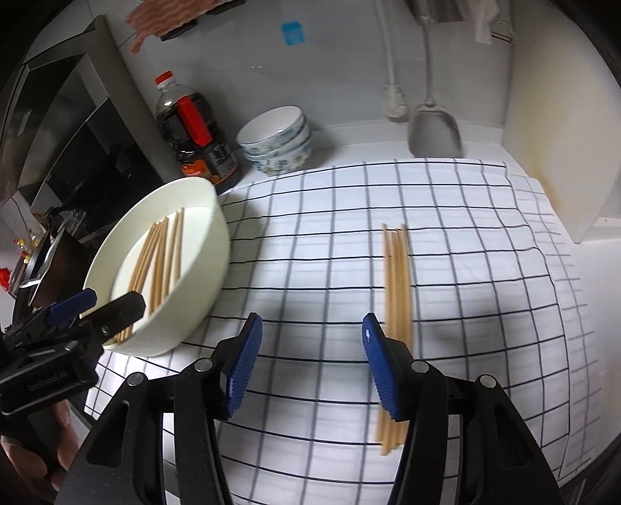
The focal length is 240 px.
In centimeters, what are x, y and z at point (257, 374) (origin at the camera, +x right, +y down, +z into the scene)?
(-5.5, 11.0, 22.0)

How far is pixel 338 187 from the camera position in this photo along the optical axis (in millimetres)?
331

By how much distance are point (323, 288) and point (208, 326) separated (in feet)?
0.48

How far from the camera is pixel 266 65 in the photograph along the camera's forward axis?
0.30m

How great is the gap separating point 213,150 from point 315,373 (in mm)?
377

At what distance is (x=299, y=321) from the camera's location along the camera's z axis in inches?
9.66

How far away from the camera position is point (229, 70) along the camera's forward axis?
30.4 centimetres

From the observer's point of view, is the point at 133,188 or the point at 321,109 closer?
the point at 321,109

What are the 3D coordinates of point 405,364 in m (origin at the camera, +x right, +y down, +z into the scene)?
(0.034, 0.037, 0.078)

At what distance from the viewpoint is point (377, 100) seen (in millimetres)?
344

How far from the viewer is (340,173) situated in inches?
13.27

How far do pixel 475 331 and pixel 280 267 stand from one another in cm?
23.3

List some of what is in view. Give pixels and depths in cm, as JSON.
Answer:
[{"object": "checked cloth", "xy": [484, 310], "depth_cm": 19.8}]

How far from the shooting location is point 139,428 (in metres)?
0.04

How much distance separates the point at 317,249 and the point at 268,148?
17.3 cm

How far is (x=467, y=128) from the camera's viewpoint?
34.4 centimetres

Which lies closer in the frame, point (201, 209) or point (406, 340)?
point (406, 340)

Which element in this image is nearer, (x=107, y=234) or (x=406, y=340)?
(x=406, y=340)
